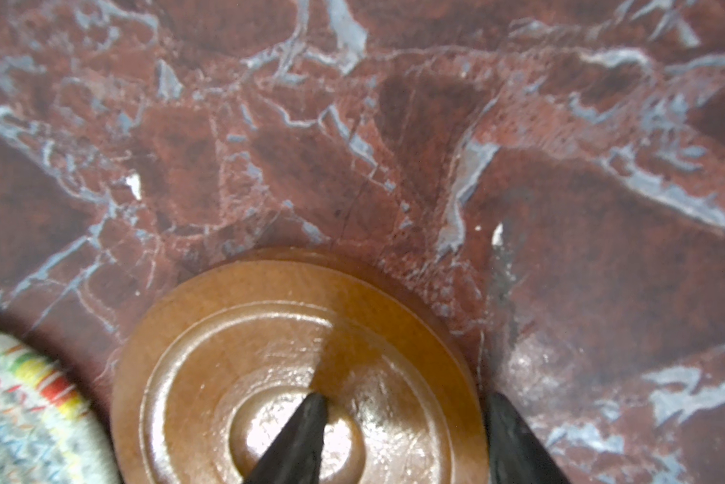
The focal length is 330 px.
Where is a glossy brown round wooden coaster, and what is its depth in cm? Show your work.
Position in the image: (289, 322)
Edges: (116, 378), (471, 378)
Apparent size = 471 - 116 = 355 px
Actual size ≈ 9.8 cm
Distance from the camera = focal length * actual size / apparent size = 330 * 9.8 / 355 = 9.1 cm
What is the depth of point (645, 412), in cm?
9.4
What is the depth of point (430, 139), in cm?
8.4
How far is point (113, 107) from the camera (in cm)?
8.8
